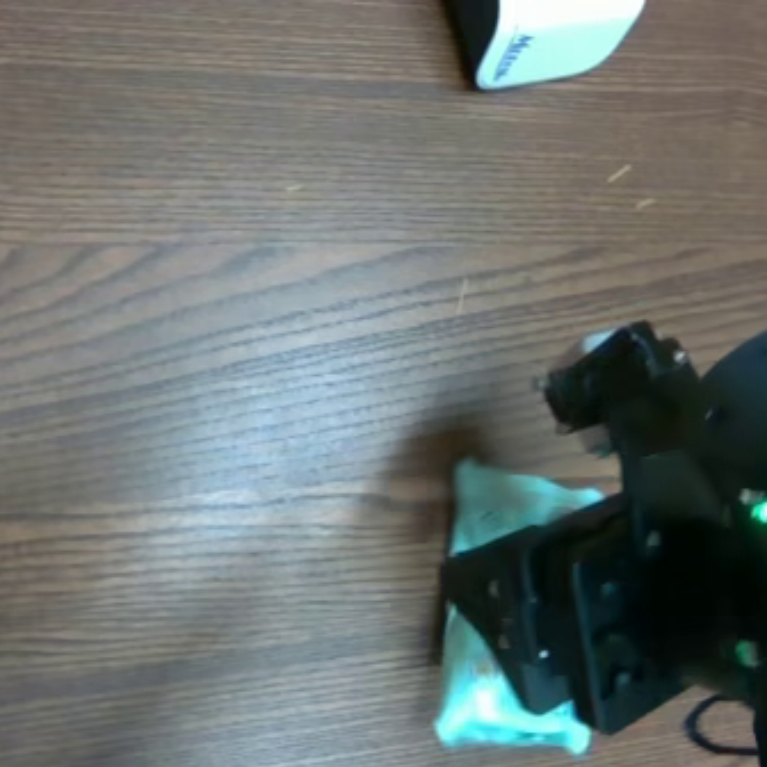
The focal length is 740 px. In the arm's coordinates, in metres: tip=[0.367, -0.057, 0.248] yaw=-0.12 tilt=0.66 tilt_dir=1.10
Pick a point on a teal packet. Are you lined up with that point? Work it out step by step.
Teal packet: pixel (503, 501)
Spot straight below the gripper: (204, 570)
Error right in the picture ≈ 0.146 m
Error up in the picture ≈ 0.035 m
Picture right, in the arm's axes = (cos(yaw), sin(yaw)) = (cos(-0.12), sin(-0.12)) = (0.993, -0.120)
Picture up, in the arm's axes = (-sin(yaw), cos(yaw)) = (0.120, 0.993)
Move = error right × picture right + error up × picture up = 0.146 × (0.993, -0.120) + 0.035 × (0.120, 0.993) = (0.149, 0.017) m
Goal = tip + move = (0.367, -0.057) + (0.149, 0.017) = (0.516, -0.040) m
Length of the move = √(0.149² + 0.017²) = 0.150 m
Lined up (within 0.02 m)? 0.150 ≥ 0.02, so no
